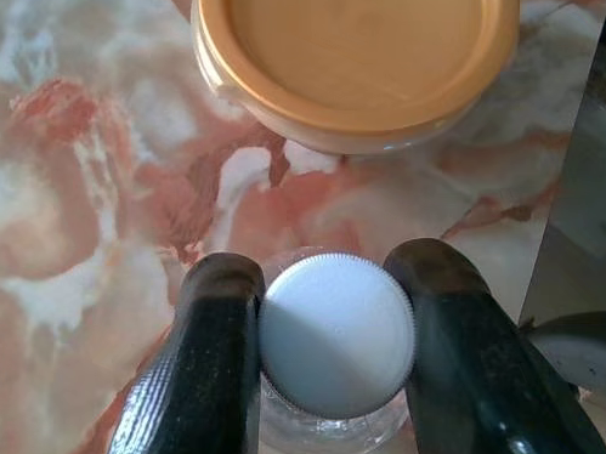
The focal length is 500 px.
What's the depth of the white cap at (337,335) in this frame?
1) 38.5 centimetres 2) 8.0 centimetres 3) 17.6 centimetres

2) 8.0 centimetres

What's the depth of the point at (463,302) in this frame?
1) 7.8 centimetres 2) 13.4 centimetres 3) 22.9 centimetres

1) 7.8 centimetres

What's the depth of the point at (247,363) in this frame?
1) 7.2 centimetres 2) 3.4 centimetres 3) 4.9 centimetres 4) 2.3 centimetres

1) 7.2 centimetres

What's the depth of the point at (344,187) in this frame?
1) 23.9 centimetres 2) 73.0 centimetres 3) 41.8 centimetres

1) 23.9 centimetres

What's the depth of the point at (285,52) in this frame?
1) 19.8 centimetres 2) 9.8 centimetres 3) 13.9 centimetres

1) 19.8 centimetres

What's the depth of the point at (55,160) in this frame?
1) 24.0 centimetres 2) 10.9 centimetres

1) 24.0 centimetres

